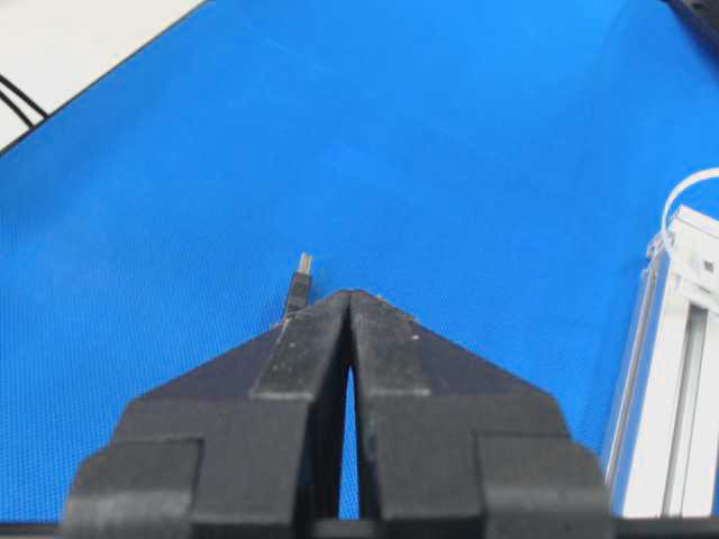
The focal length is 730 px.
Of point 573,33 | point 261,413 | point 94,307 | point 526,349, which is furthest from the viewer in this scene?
point 573,33

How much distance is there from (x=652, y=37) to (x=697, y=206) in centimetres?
15.7

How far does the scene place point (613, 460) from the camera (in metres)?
0.255

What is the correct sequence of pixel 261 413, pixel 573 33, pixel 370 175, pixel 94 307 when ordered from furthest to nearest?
pixel 573 33 > pixel 370 175 > pixel 94 307 > pixel 261 413

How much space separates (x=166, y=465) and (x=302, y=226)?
8.90 inches

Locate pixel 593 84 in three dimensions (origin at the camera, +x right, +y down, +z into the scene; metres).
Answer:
(0.136, -0.111, 0.417)

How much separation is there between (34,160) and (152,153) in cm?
4.6

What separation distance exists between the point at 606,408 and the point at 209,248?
164 millimetres

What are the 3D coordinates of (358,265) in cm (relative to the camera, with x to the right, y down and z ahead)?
(0.2, -0.6, 29.6)

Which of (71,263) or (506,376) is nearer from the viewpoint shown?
(506,376)

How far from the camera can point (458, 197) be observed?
1.096 feet

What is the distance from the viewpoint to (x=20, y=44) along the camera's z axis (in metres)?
0.342

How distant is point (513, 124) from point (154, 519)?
1.095 ft

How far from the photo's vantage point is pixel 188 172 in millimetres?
308

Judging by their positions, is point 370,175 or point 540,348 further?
point 370,175

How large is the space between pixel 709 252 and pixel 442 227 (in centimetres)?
11.0

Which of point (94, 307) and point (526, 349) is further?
point (526, 349)

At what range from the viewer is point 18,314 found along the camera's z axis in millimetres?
249

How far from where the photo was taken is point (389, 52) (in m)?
0.396

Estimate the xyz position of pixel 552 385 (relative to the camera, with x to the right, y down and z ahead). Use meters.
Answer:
(0.075, 0.040, 0.278)

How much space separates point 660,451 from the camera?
0.246 meters

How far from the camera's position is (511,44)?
0.427 metres

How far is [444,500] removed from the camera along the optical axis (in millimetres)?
76
